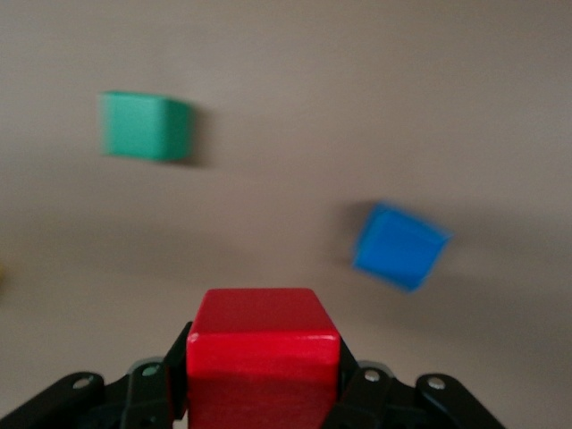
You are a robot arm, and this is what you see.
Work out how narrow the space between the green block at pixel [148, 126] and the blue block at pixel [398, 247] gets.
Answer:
Around 6.4 inches
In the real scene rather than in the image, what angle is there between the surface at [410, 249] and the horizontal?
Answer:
Around 2 degrees
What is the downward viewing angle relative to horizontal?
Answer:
Around 74 degrees
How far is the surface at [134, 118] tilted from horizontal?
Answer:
Around 3 degrees
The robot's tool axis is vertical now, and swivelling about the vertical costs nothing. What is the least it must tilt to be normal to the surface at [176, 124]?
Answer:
Around 88 degrees
